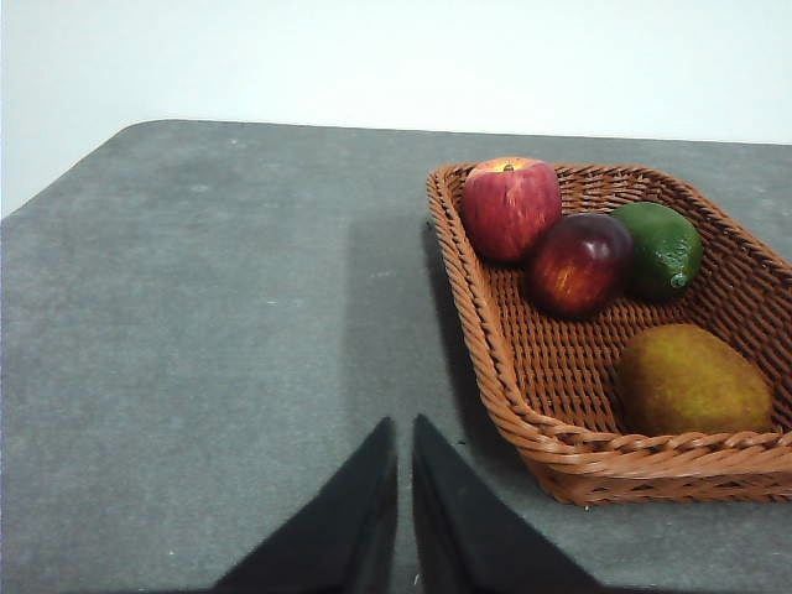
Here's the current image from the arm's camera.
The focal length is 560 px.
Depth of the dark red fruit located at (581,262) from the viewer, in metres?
0.323 metres
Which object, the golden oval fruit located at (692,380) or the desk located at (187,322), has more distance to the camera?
The desk
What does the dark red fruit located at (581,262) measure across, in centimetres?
5.7 centimetres
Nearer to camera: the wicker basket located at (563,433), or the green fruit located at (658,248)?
The wicker basket
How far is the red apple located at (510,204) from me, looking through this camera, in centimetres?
36.5 centimetres
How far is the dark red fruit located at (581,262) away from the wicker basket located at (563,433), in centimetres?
14.6 centimetres
